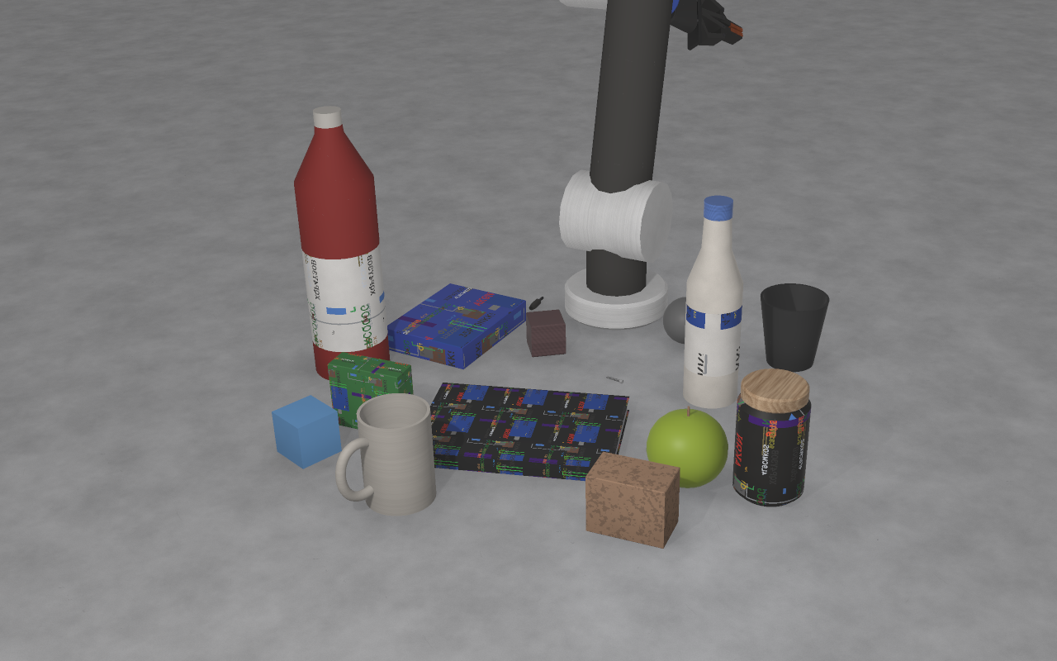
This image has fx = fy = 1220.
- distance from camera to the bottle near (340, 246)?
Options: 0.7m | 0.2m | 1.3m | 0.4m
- 1.3m
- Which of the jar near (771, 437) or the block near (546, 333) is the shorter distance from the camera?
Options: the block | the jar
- the jar
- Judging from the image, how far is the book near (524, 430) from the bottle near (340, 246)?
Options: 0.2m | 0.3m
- 0.3m
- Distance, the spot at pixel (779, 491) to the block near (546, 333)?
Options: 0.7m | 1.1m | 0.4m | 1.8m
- 0.4m
